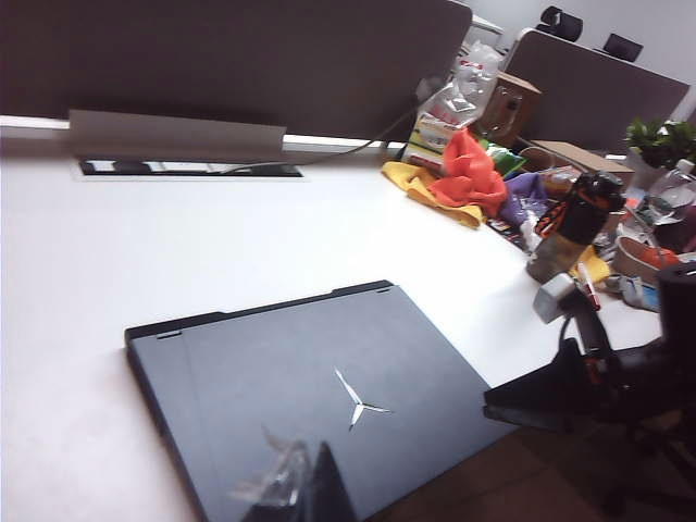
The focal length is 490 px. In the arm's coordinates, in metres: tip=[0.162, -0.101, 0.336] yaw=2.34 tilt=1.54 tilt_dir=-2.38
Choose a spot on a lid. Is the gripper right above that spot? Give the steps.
Lid: pixel (294, 381)
Going straight down, the gripper lands: below the image
Error right in the image ≈ 0.022 m
Error up in the image ≈ 0.307 m
Image right, in the arm's axes = (cos(yaw), sin(yaw)) = (cos(2.34), sin(2.34)) = (-0.696, 0.718)
Image up, in the arm's axes = (-sin(yaw), cos(yaw)) = (-0.718, -0.696)
Move = error right × image right + error up × image up = 0.022 × (-0.696, 0.718) + 0.307 × (-0.718, -0.696) = (-0.236, -0.198) m
Goal = tip + move = (0.162, -0.101) + (-0.236, -0.198) = (-0.074, -0.299) m
Distance to move = √((-0.236)² + (-0.198)²) = 0.308 m
Lined up (within 0.02 m)? 0.308 ≥ 0.02, so no
